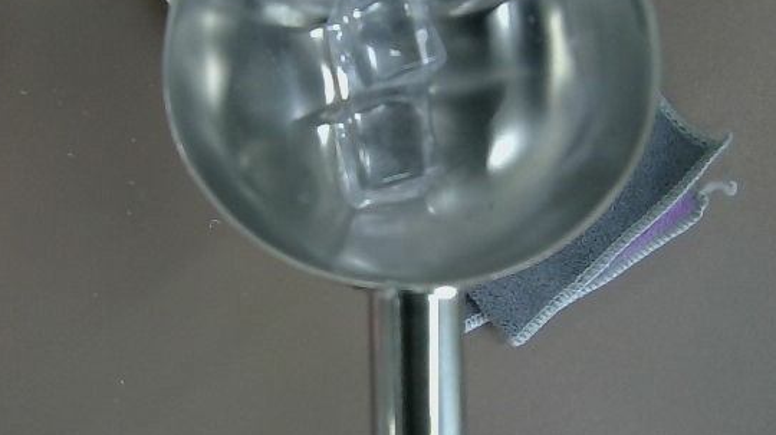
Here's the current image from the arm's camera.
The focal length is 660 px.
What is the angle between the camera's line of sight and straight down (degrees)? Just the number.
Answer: 4
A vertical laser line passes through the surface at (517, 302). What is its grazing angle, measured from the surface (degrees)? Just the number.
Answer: 72
